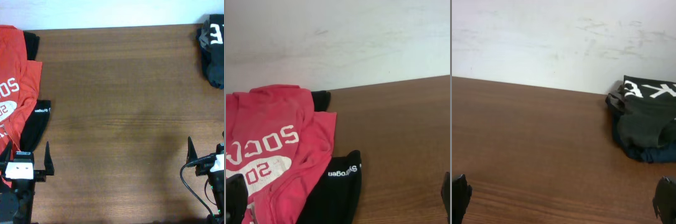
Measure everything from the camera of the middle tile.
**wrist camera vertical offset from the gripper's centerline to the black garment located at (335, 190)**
Down 15.4 centimeters.

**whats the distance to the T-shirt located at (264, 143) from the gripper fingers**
31.2 centimeters.

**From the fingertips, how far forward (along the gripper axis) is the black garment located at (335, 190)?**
13.8 centimeters.

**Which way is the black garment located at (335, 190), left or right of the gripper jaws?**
Left.

